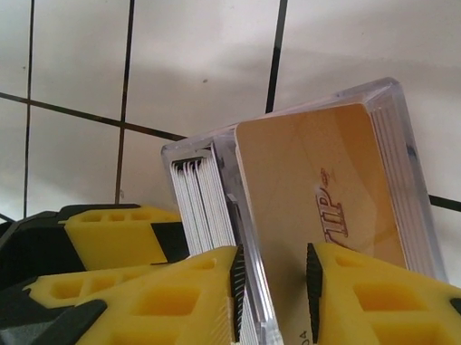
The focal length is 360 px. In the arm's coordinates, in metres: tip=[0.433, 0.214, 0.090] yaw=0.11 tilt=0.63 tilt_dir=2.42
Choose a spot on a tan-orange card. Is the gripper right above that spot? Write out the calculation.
Tan-orange card: at (321, 181)
Spot straight below the gripper: (289, 252)
Offset right in the picture ≈ 0.006 m
Offset up in the picture ≈ 0.019 m
Picture right, in the arm's axes = (cos(yaw), sin(yaw)) = (cos(0.11), sin(0.11)) = (0.994, 0.110)
Picture up, in the arm's axes = (-sin(yaw), cos(yaw)) = (-0.110, 0.994)
Move = offset right × picture right + offset up × picture up = 0.006 × (0.994, 0.110) + 0.019 × (-0.110, 0.994) = (0.004, 0.020) m
Goal = tip + move = (0.433, 0.214) + (0.004, 0.020) = (0.437, 0.234) m
Distance to move = √(0.004² + 0.020²) = 0.02040 m
Lined up (within 0.02 m)? 0.02040 ≥ 0.02, so no
